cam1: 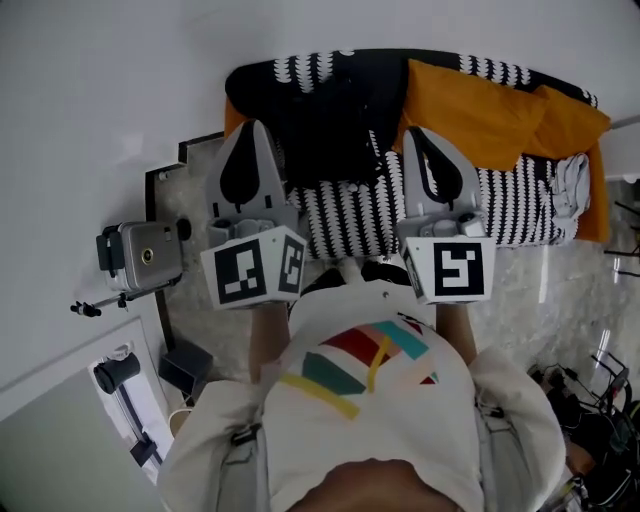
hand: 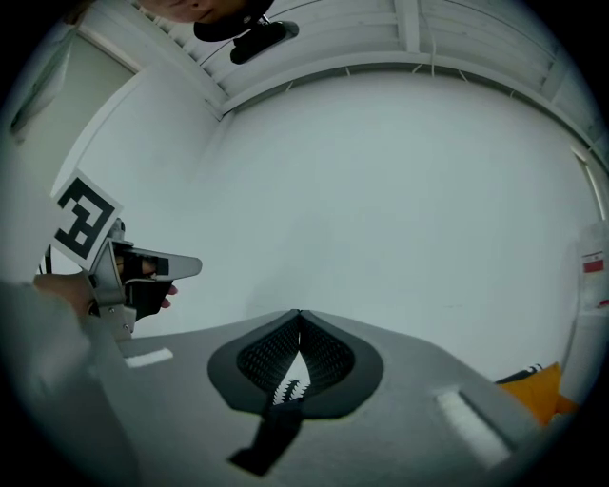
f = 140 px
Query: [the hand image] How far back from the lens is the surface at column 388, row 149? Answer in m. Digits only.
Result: 0.541
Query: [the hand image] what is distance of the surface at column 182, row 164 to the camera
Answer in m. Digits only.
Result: 0.900
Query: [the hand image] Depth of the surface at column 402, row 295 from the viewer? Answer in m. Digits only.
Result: 0.413
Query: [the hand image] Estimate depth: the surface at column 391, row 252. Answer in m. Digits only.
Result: 0.459
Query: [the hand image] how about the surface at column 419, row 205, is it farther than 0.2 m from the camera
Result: Yes.
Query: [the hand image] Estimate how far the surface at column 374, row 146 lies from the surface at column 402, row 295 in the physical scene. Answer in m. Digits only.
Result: 0.656
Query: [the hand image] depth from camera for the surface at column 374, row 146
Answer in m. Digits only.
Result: 0.570
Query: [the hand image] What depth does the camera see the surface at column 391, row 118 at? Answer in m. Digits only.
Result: 0.566
